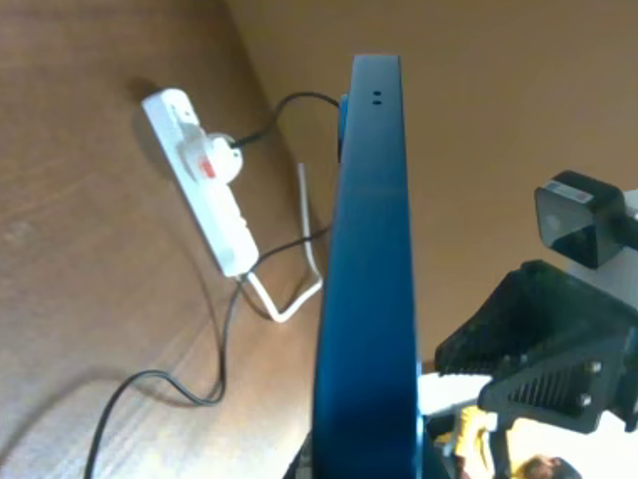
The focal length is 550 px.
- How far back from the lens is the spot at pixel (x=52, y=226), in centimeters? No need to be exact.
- about 41 cm
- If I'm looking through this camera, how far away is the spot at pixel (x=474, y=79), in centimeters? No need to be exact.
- about 86 cm
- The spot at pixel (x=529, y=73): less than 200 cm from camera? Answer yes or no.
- yes
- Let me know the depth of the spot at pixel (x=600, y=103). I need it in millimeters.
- about 824 mm
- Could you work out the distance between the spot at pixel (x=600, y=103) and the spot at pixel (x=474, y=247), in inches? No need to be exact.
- about 12 in
